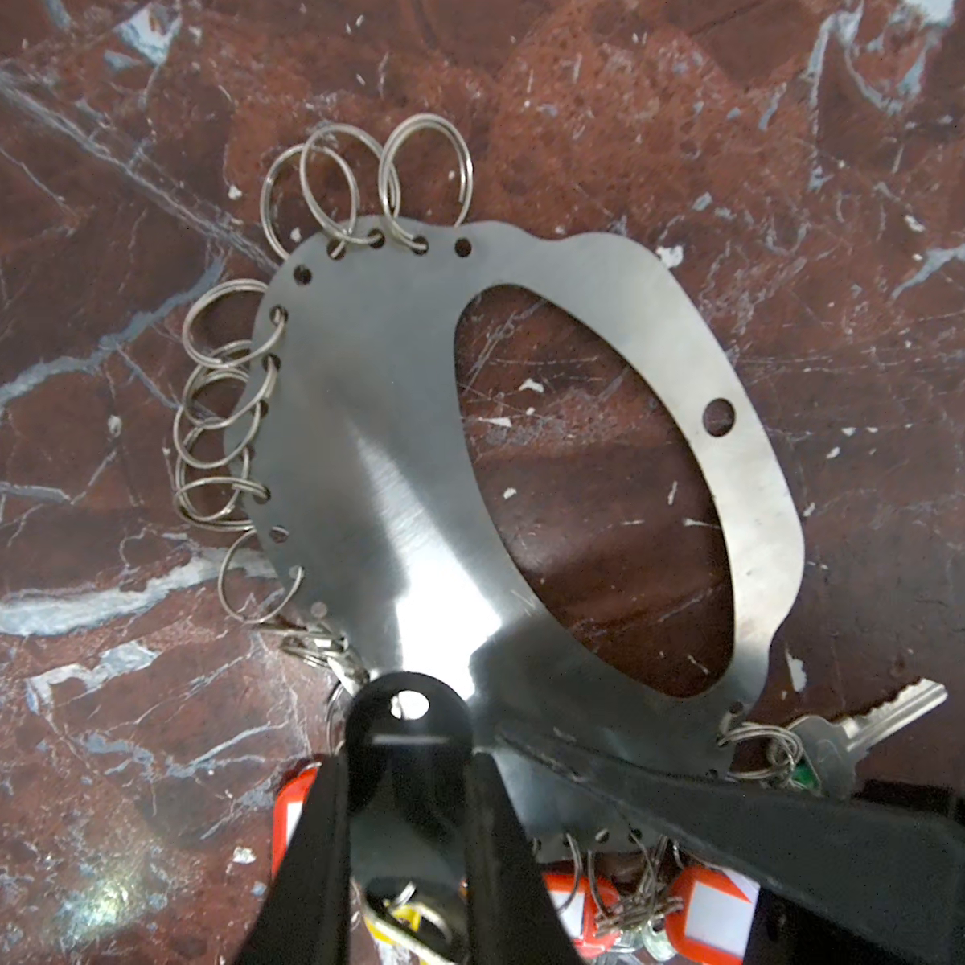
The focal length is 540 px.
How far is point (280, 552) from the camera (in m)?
0.138
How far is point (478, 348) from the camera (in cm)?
13.1
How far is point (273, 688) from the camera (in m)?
0.147
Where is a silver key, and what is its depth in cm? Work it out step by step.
Position in the image: (838, 745)
Endpoints: (810, 764), (947, 695)
Size in the image = sqrt((947 - 810)**2 + (764 - 695)**2) = 153 px
Actual size ~ 4.4 cm
Distance from the camera = focal length * actual size / size in the image = 540 * 4.4 / 153 = 15.5 cm
